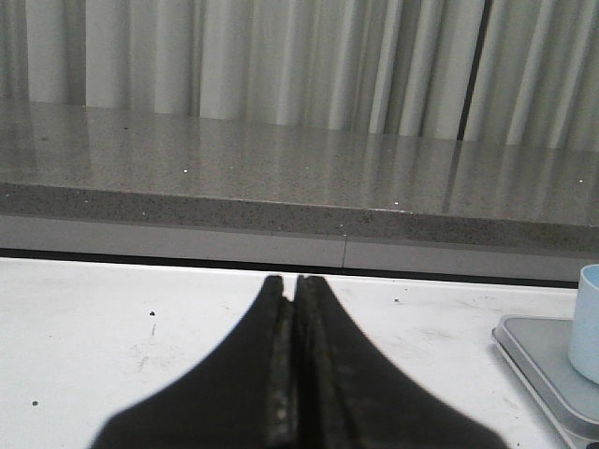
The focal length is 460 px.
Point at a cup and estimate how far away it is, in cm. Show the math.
Position in the image: (583, 353)
Endpoints: (584, 267), (584, 375)
Span in pixels = 375 - 267 = 108 px
True span ≈ 8.9 cm
Distance = focal length · true span / span in pixels = 460 · 8.9 / 108 = 37.9 cm
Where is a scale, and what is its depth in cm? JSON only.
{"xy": [533, 345], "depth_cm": 42.5}
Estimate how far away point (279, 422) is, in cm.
6.3
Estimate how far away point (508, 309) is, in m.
0.56
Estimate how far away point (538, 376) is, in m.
0.39
